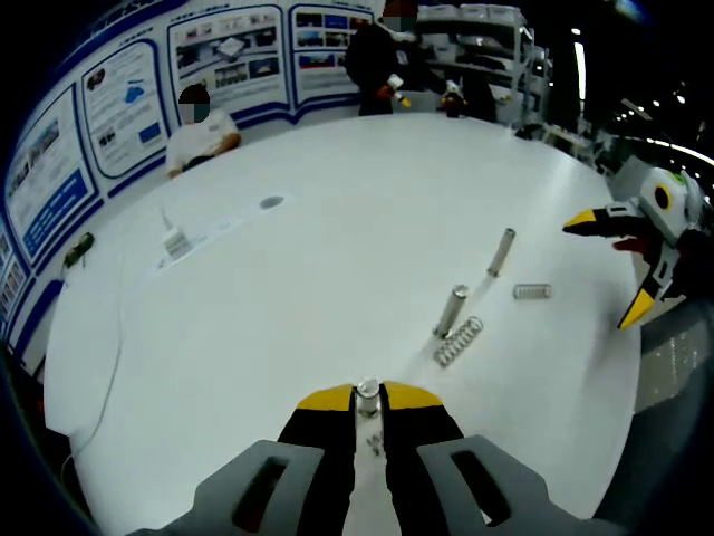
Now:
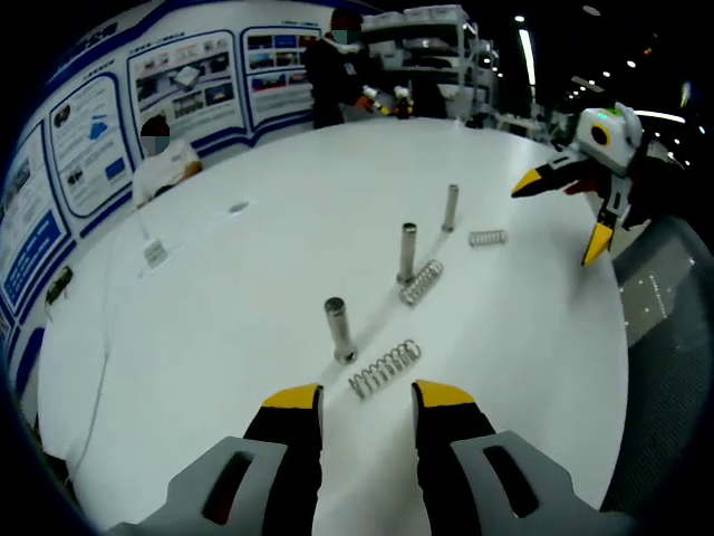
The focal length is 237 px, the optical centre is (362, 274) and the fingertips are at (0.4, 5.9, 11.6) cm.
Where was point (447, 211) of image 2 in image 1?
[497, 256]
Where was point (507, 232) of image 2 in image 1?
[551, 287]
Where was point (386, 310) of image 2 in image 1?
[416, 368]
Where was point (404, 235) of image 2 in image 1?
[452, 297]
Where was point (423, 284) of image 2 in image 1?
[460, 341]
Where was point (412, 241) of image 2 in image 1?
[460, 304]
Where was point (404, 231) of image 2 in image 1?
[453, 294]
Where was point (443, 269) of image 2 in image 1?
[483, 326]
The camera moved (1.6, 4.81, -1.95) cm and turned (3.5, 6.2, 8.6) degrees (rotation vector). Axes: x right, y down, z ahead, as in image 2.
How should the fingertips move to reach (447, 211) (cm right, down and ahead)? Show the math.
Match in image 1: (497, 256)
Lens distortion: large, but it has little effect on this depth
Corrected for the turn = (497, 256) rotated by (-3.5, -6.2, -8.6) degrees = (462, 254)
Shift in y = 254 - 211 = 43 px
Pixels from centre = 254 - 274 = -20 px
Depth = (focal length × move down - pixels from centre × move ahead) / shift = (237 × 4.81 - (-20) × (-1.95)) / 43 = (1139.97 - 39) / 43 = 1100.97 / 43 = 25.6 cm
Right of the camera ≈ 10.0 cm
Down from the camera ≈ -7.3 cm
From the fingertips = (right, down, depth) - fingertips = (10.0, -7.3, 25.6) - (0.4, 5.9, 11.6) = (9.6, -13.2, 14.0) cm
If I closed now, would that point be between the fingertips? no
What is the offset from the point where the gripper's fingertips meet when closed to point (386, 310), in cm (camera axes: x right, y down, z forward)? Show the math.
Match in image 1: (416, 368)
Lens distortion: too large to triangulate
Estimated depth ≈ 19.3 cm
Right of the camera = (x - centre x) × depth / focal length = (386 - 362) × 19.3 / 237 = 2.0 cm
Down from the camera = (y - centre y) × depth / focal length = (310 - 274) × 19.3 / 237 = 2.9 cm
From the fingertips = (right, down, depth) - fingertips = (2.0, 2.9, 19.3) - (0.4, 5.9, 11.6) = (1.6, -3.0, 7.7) cm
If I closed now, would that point be between the fingertips? no
